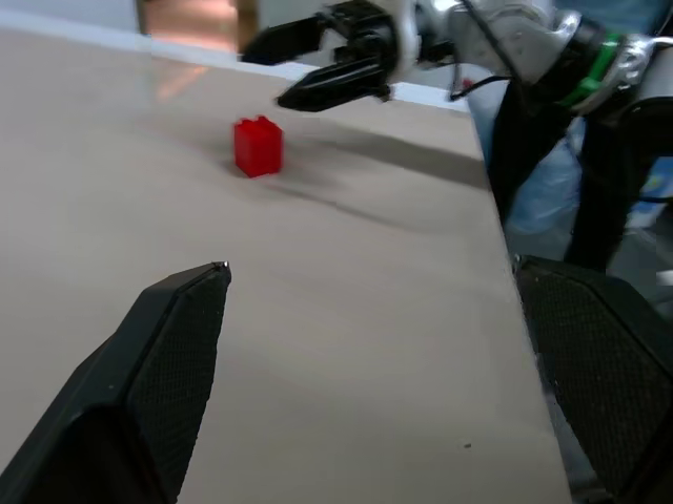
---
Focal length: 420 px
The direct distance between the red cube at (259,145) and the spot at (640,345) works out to 32 centimeters.
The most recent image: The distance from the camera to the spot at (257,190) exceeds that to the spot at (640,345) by 28 centimeters.
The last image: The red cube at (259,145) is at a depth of 34 centimeters.
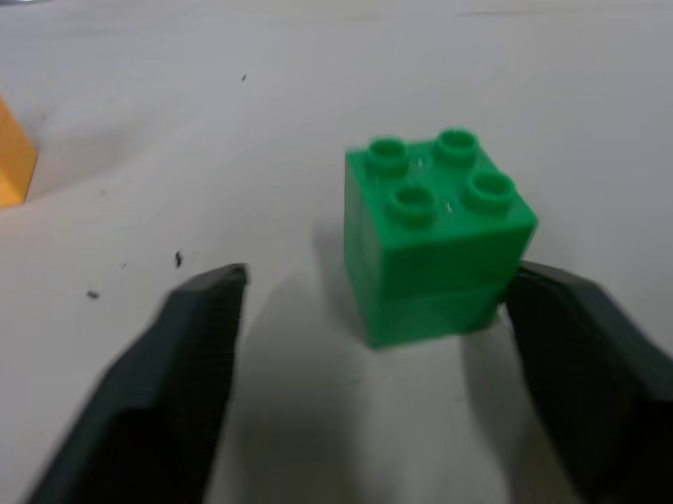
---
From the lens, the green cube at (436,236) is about 8 centimeters away.
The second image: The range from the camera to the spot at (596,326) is 7 centimeters.
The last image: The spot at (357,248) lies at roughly 10 centimeters from the camera.
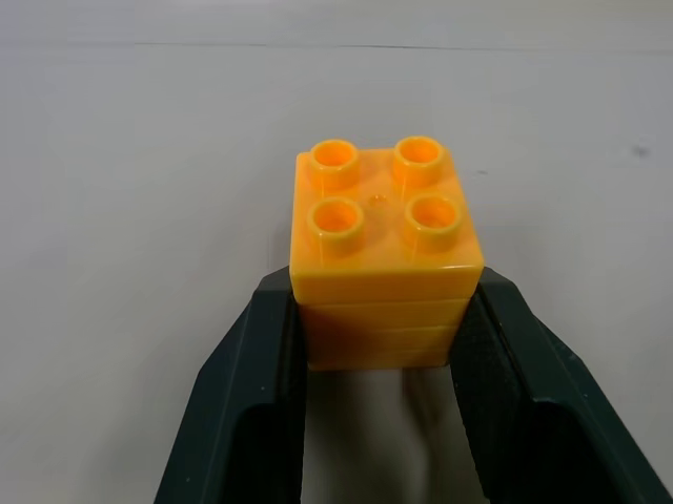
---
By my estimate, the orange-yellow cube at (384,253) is 7 centimeters from the camera.
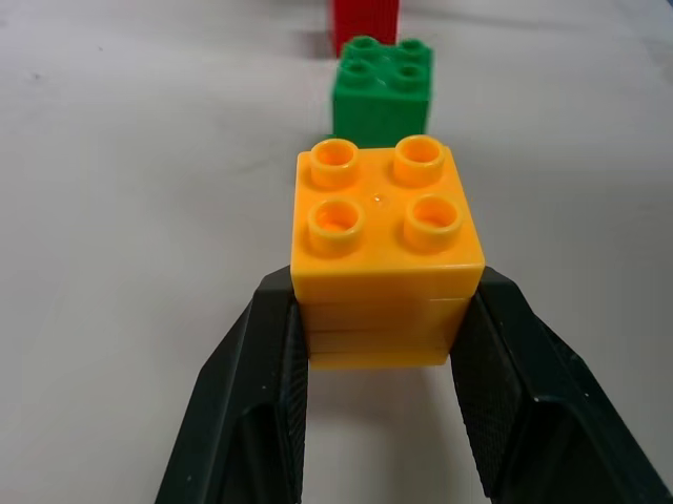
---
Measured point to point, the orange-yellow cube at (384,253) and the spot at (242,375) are 3 centimeters apart.
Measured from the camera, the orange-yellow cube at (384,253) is 7 centimeters away.
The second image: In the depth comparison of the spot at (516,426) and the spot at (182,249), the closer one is the spot at (516,426).
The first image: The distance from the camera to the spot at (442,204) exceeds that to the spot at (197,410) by 28 centimeters.
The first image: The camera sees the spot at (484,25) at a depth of 33 centimeters.
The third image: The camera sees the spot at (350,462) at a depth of 8 centimeters.
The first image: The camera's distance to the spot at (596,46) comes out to 33 centimeters.
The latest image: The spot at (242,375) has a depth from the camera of 6 centimeters.
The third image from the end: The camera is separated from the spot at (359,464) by 9 centimeters.
